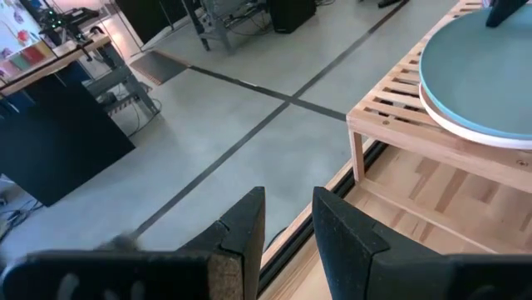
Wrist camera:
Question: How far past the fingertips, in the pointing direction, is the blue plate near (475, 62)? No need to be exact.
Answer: about 0.25 m

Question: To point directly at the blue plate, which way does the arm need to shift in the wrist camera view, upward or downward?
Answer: up

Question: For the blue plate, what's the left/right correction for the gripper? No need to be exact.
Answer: right: 0.24 m

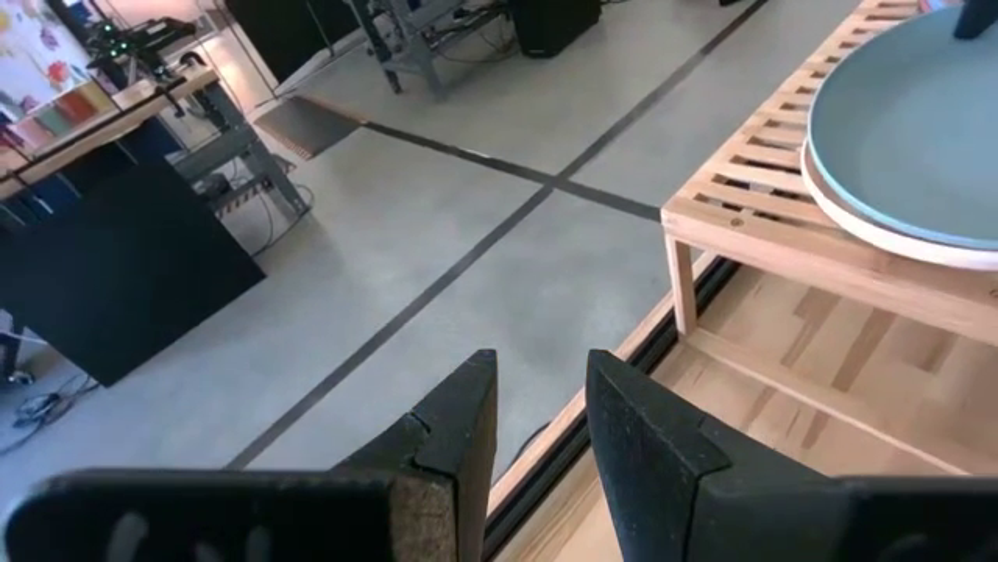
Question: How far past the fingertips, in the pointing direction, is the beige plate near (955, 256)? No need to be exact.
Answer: about 0.15 m

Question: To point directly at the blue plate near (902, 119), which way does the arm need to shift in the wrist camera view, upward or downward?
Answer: up

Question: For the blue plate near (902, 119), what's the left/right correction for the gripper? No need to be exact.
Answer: right: 0.25 m

